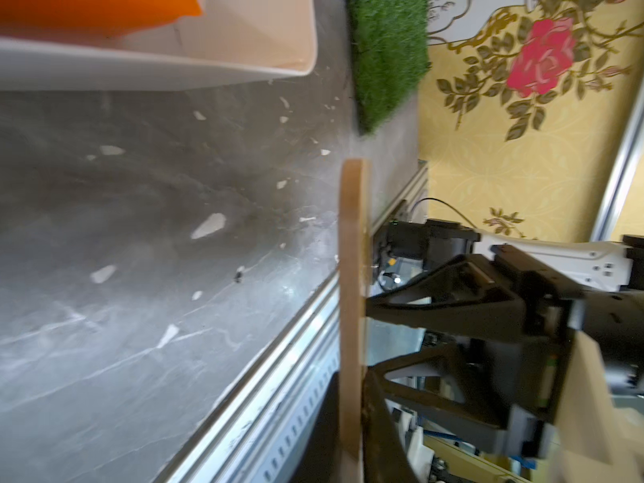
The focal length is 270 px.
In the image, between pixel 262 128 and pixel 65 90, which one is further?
pixel 262 128

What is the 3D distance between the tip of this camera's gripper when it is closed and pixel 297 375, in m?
0.23

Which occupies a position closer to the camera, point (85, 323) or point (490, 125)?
point (85, 323)

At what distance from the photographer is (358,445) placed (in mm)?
67

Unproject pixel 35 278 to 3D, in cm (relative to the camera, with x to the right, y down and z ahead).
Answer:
(-12.5, 1.5, 13.3)

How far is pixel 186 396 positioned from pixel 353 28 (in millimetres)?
374

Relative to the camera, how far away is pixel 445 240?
16.46 inches

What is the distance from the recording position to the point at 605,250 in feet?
1.03

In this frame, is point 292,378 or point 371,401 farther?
point 292,378

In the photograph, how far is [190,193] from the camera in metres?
0.18

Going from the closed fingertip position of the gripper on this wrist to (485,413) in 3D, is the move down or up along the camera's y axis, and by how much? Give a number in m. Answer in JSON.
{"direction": "down", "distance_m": 0.039}

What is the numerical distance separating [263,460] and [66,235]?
0.849 feet

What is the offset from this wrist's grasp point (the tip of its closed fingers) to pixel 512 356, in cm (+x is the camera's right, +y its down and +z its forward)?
(8.7, 0.7, 3.3)

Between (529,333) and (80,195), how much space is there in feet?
0.74

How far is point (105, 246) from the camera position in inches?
5.96

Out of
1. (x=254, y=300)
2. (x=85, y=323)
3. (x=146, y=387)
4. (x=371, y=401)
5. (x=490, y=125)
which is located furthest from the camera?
(x=490, y=125)

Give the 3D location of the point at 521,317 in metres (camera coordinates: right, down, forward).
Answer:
(0.096, 0.034, 0.121)

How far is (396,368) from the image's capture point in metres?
0.18

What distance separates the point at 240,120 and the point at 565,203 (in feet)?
2.35

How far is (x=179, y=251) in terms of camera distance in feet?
0.60

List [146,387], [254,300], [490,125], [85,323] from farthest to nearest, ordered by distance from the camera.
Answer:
[490,125]
[254,300]
[146,387]
[85,323]

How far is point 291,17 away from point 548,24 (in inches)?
24.75

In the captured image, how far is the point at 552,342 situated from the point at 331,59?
0.984 feet

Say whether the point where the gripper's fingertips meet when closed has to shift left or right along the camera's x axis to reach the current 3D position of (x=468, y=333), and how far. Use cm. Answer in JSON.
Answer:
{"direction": "right", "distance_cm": 6.8}

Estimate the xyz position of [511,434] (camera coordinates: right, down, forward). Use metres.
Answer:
(0.098, 0.093, 0.132)

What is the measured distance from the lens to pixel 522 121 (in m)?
0.54

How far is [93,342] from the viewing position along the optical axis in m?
0.15
